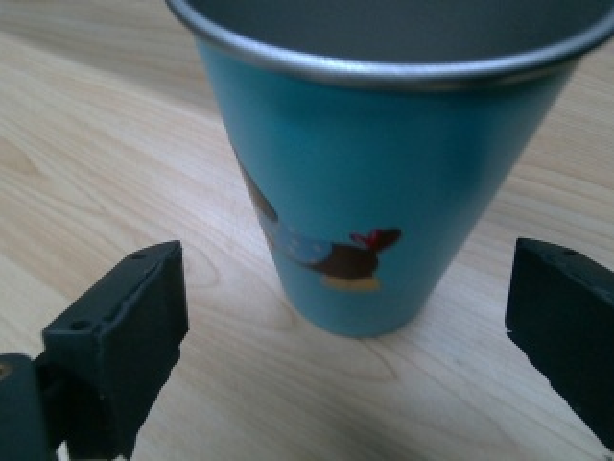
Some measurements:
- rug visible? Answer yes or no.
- No.
- Depth to the point at column 100, row 196, please. (in meters)
- ~0.201 m.
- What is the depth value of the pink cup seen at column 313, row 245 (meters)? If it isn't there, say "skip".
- skip
- Distance of the point at column 519, row 208 from camera < 0.098 m? Answer yes or no.
- No.
- Point to a blue cup. If it isn't there, say "skip".
- column 386, row 183
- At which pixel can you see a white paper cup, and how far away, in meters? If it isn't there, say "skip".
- skip
